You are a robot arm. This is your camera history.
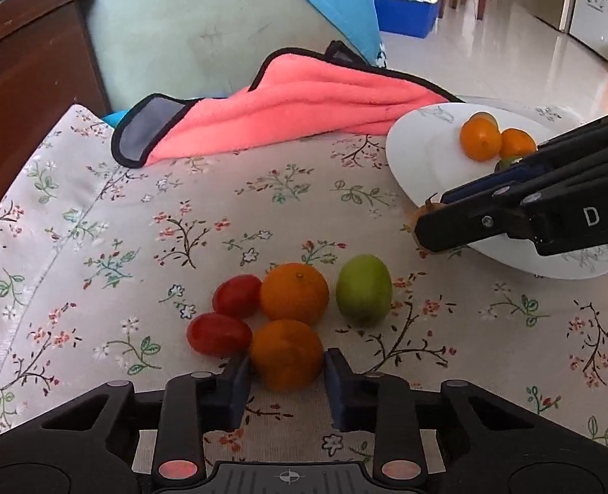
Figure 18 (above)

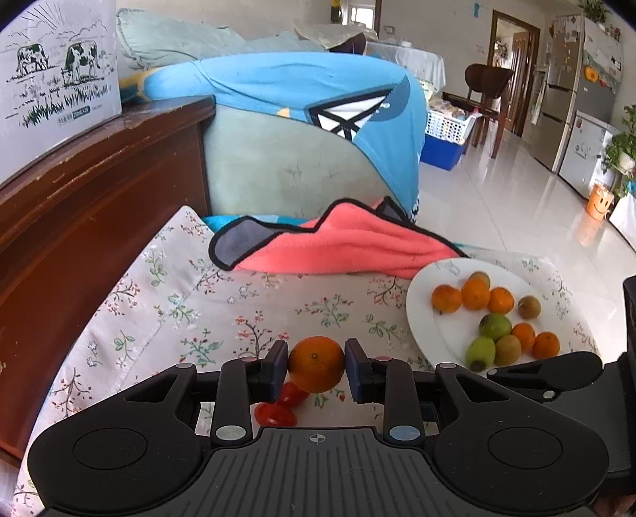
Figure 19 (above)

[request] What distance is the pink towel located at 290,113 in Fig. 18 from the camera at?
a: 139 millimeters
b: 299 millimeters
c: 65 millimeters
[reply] b
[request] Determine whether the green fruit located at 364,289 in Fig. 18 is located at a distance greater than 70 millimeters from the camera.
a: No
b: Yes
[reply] b
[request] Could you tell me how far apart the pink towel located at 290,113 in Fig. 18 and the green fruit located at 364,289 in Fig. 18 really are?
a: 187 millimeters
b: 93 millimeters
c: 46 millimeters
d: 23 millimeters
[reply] a
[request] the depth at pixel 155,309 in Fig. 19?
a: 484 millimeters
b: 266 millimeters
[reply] b
